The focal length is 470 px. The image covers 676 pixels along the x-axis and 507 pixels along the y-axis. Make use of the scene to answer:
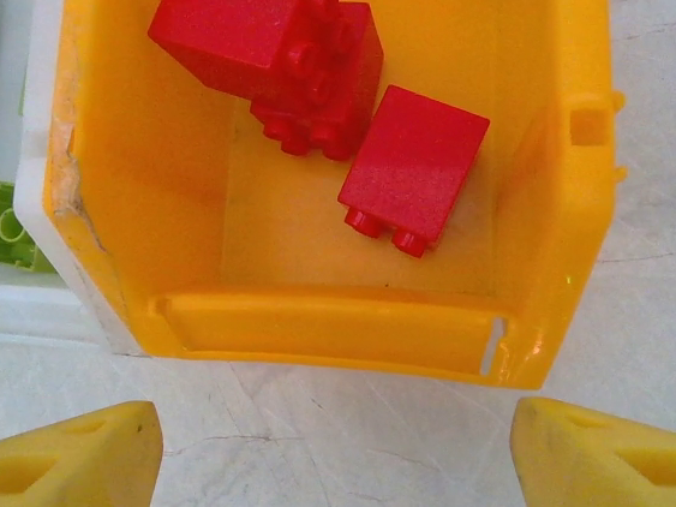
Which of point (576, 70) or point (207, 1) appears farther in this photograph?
point (207, 1)

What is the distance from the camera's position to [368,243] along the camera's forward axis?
169 mm

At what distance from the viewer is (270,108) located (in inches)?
5.58

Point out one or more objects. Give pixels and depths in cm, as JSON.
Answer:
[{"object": "orange bin", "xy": [548, 137], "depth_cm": 9.4}]

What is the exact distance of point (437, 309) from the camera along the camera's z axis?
12.3cm

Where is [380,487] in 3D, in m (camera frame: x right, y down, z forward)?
(0.015, 0.081, 0.165)

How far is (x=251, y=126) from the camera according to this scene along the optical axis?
0.595ft

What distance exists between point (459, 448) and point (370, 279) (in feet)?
0.21

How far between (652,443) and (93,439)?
86 mm

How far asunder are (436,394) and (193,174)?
0.11 meters

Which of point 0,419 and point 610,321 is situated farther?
point 0,419

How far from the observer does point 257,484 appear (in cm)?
17.4

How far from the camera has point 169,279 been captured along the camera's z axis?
0.476 feet

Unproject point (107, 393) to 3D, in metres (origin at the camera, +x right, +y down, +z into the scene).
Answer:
(-0.094, 0.057, 0.189)

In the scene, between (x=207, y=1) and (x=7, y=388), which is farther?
(x=7, y=388)

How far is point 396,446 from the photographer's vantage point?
165mm

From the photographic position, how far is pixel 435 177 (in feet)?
0.44
